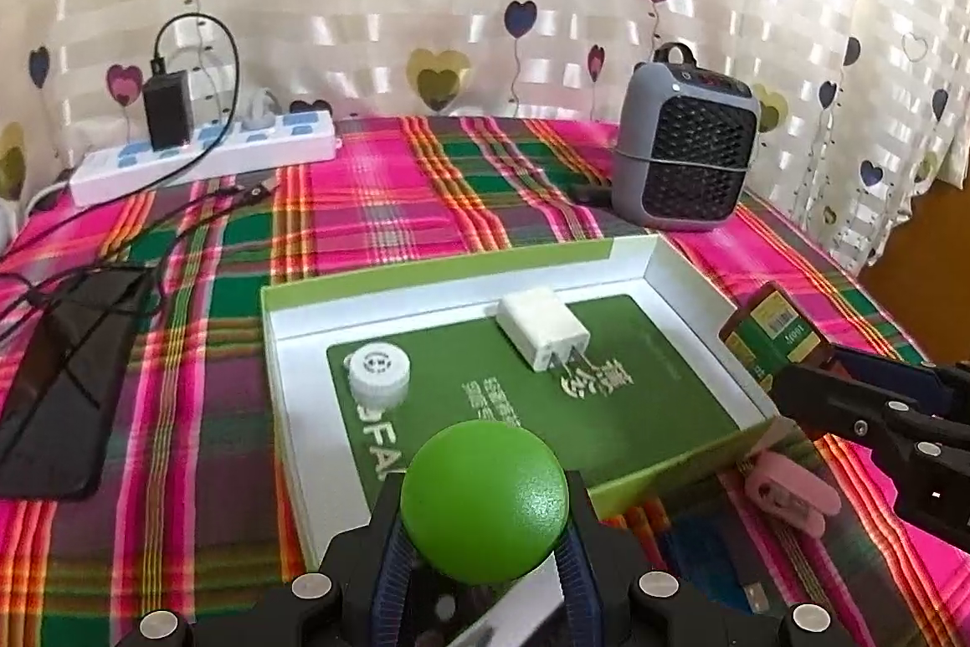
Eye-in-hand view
- Suppose the lens faces south horizontally: is the pink clip near 788,493 more to the west or east of the image centre?
= west
- Project the centers of the white cap near 378,371 and the white charger near 541,330 onto the image's horizontal axis. Which end of the resulting interval, right or left, comes from the white cap near 378,371?
= left
- Counting pixel rows from the top of the image, which of the white cap near 378,371 or the pink clip near 788,493 has the higher row index?
= the pink clip
